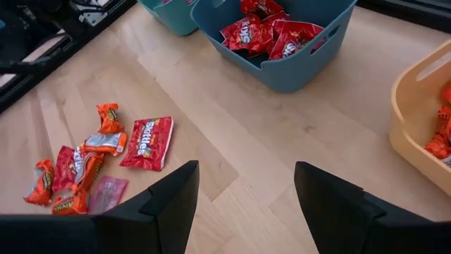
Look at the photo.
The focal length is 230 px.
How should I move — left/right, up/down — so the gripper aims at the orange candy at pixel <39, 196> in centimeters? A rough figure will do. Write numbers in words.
left by thirty centimetres and down by seventeen centimetres
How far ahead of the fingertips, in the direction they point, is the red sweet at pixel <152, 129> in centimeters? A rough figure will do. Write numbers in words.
twenty-three centimetres
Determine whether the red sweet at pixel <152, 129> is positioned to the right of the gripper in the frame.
no
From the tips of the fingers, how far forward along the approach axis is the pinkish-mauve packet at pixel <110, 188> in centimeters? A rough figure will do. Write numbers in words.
nineteen centimetres
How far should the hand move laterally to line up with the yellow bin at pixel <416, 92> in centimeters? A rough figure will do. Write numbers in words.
right by seventeen centimetres
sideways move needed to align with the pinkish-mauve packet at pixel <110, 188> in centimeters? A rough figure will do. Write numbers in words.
left by eighteen centimetres
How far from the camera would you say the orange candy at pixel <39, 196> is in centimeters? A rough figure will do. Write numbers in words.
thirty-five centimetres
